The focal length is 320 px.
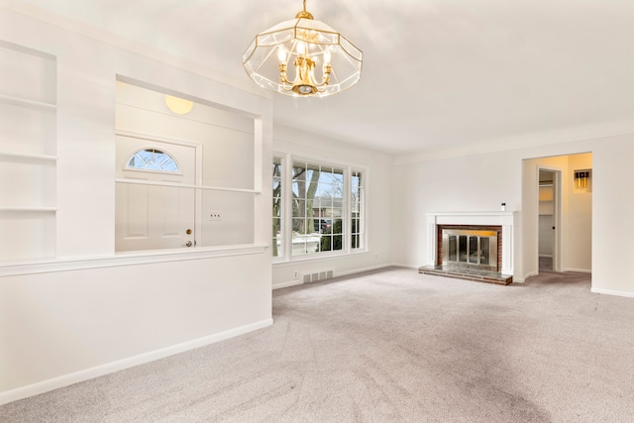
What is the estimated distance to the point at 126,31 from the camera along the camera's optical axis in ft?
7.94

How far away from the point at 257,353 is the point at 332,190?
391 cm

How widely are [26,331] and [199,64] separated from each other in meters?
2.38

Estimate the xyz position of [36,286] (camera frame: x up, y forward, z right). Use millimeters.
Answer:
(-492, 2115, -1836)

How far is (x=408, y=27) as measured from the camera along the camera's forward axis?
7.80 feet

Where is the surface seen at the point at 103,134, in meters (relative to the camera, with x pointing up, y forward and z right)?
(0.57, 2.38, -1.57)

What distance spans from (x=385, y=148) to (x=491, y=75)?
340 centimetres

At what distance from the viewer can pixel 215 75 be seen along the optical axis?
9.89ft

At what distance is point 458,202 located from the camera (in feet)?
21.1

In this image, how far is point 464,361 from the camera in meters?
2.58

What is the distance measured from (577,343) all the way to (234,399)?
3014 millimetres

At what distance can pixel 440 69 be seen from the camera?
309 centimetres

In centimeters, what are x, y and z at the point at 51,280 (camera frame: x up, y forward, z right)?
(-46, 217, -178)

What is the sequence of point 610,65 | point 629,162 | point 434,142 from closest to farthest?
point 610,65 < point 629,162 < point 434,142

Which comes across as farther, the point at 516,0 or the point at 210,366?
the point at 210,366

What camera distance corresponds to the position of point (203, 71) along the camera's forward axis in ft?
9.63

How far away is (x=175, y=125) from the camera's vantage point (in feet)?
12.1

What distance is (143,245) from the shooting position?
11.2ft

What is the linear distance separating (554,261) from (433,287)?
337 cm

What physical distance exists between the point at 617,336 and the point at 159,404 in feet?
13.1

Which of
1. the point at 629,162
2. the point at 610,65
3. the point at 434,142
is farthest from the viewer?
the point at 434,142

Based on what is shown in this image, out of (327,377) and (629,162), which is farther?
(629,162)
